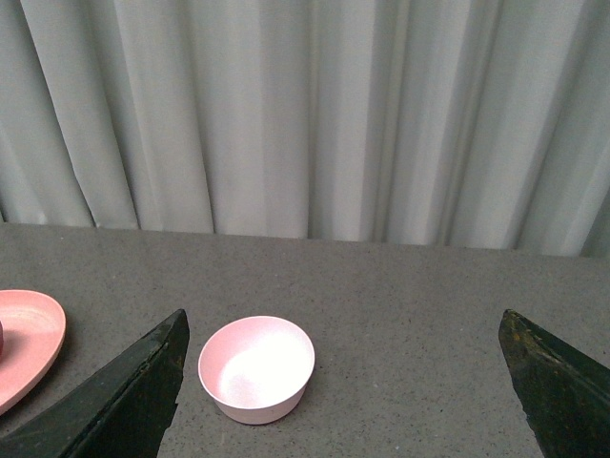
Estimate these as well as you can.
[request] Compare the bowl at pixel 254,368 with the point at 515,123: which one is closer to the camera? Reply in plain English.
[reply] The bowl at pixel 254,368, it seems.
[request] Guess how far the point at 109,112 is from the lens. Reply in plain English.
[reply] The point at 109,112 sits about 0.611 m away.
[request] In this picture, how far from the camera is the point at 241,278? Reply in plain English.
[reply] Maybe 0.600 m.
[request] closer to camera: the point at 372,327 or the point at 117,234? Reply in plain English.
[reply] The point at 372,327 is the nearer one.
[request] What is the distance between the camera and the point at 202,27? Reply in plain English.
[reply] The point at 202,27 sits about 0.537 m away.
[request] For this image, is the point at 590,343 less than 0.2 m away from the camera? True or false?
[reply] False
